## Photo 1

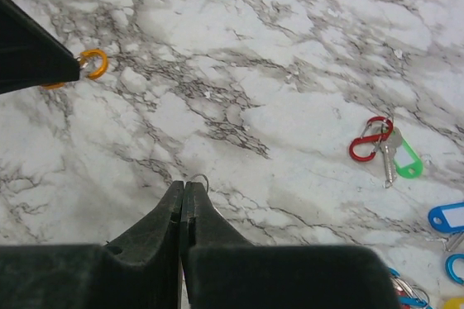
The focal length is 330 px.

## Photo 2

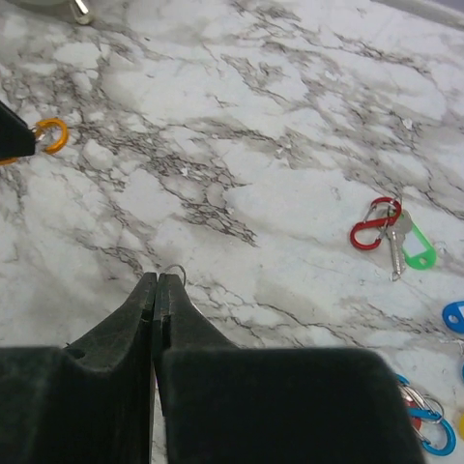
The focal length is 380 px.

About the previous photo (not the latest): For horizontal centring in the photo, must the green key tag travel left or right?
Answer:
left
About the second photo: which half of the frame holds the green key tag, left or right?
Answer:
right
